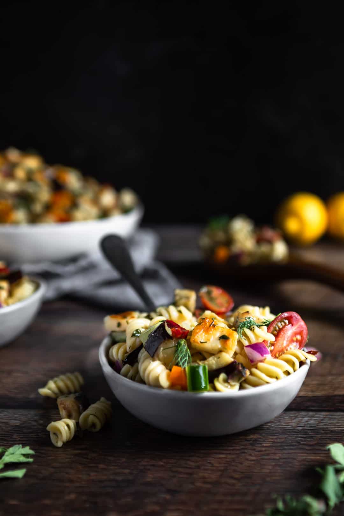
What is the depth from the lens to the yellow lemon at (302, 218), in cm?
106.7
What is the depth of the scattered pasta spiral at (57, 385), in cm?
59.2
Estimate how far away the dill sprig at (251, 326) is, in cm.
54.7
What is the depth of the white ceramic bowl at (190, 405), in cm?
52.1
